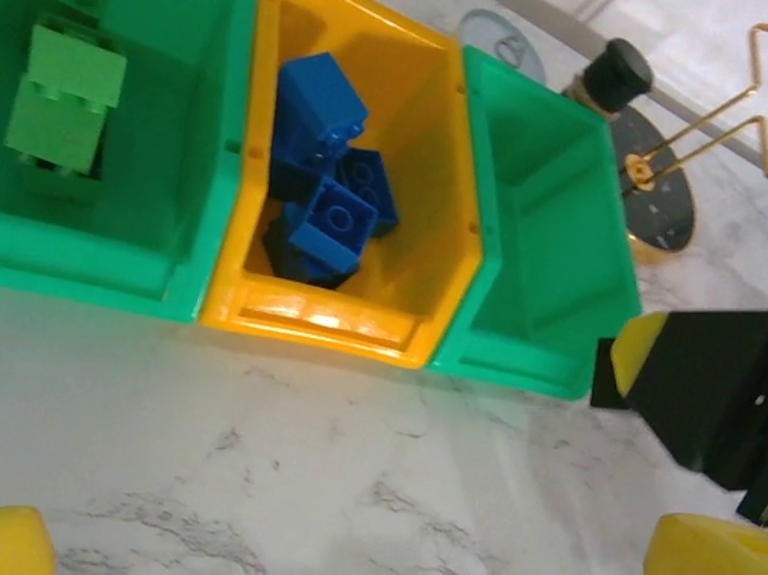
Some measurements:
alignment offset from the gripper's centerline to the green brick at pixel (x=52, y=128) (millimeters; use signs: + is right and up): -118, +37
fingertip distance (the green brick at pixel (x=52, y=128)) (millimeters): 215
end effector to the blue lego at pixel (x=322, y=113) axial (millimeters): 234
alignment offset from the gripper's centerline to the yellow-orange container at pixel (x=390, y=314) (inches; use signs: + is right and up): +0.8, -2.1
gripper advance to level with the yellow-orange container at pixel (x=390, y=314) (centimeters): 19.6
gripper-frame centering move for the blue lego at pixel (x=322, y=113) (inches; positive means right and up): -0.6, +1.4
